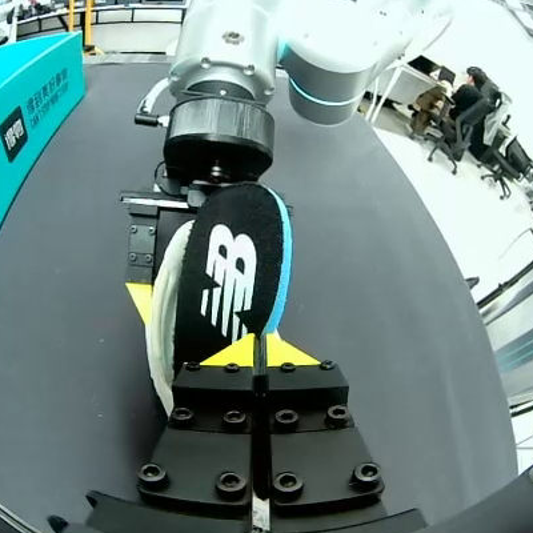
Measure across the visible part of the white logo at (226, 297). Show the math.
Real size ~ 4.4 cm
Opposite edges: (222, 332), (235, 237)
Size in pixels = sqrt((235 - 222)**2 + (332 - 237)**2) = 96 px
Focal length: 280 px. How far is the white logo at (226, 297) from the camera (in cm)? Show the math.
Distance from the camera = focal length * real size / size in pixels = 280 * 4.4 / 96 = 12.8 cm
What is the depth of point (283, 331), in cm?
25.5
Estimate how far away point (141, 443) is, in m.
0.16
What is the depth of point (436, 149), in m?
2.66
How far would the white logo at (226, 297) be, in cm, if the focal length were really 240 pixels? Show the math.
Distance from the camera = focal length * real size / size in pixels = 240 * 4.4 / 96 = 11.0 cm
